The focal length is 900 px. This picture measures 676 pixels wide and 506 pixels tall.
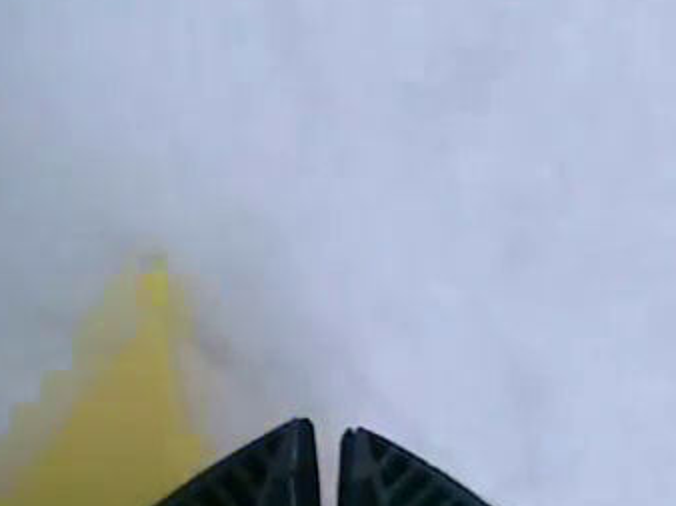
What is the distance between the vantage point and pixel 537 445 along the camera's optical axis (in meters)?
0.134

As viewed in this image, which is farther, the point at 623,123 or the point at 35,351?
the point at 35,351

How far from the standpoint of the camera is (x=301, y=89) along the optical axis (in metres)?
0.136

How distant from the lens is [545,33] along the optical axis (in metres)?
0.129

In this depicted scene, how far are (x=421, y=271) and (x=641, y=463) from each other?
1.72 inches

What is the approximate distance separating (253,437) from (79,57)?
6.4 cm

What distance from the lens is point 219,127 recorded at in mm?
139

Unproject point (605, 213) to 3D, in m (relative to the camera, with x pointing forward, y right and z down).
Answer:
(0.129, 0.038, -0.006)

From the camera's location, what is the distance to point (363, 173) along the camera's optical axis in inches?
5.34

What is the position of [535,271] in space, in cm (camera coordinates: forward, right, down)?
(13.2, 2.9, 0.3)

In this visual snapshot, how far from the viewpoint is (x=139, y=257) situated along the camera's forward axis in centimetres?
14.4

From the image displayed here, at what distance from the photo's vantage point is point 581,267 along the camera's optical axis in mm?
130

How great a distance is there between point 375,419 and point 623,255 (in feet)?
0.147

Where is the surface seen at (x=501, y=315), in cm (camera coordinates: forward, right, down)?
(13.3, 2.4, 0.9)

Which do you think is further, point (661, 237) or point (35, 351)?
point (35, 351)

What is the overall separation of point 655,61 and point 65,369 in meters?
0.102

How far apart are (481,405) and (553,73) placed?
5.0cm

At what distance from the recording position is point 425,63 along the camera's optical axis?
0.133m

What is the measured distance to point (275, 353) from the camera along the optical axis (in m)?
0.141

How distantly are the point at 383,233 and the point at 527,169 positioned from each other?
0.023 m
